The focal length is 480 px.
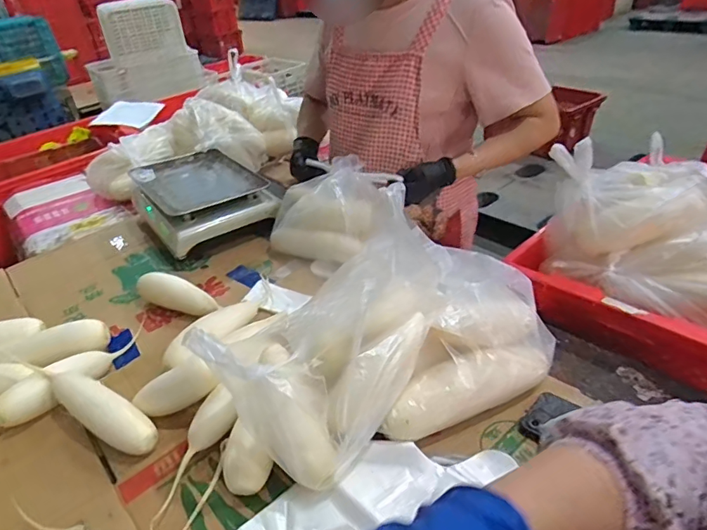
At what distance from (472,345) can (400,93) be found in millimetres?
511

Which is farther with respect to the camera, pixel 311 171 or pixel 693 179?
pixel 311 171

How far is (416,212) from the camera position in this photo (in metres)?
1.00

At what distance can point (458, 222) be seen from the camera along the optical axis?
106.7 cm

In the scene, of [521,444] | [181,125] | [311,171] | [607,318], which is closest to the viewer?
[521,444]

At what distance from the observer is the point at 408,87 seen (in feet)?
2.90

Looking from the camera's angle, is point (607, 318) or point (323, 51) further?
point (323, 51)

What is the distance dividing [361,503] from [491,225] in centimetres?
225.9

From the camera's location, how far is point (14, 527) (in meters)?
0.54

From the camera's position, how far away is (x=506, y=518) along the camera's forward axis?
0.699 ft

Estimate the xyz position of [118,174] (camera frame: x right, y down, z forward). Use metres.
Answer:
(-0.630, -0.243, 1.245)

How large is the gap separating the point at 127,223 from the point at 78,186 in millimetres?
306

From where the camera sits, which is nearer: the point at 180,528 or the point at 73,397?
the point at 180,528

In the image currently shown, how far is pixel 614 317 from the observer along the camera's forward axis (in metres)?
0.74

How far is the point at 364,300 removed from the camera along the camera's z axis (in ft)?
1.78

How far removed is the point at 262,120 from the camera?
4.663 feet

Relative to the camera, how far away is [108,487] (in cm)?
58.4

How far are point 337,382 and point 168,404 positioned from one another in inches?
10.89

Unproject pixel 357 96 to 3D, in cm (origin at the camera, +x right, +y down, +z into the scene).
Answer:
(0.6, -33.2, 95.2)

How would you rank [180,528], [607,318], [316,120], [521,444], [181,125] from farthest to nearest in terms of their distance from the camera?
[181,125] > [316,120] > [607,318] > [521,444] > [180,528]

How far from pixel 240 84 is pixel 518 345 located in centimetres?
124.2

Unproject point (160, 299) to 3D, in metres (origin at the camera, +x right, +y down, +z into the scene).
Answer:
(-0.361, 0.065, 0.868)

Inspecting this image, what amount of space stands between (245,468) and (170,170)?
2.773 feet
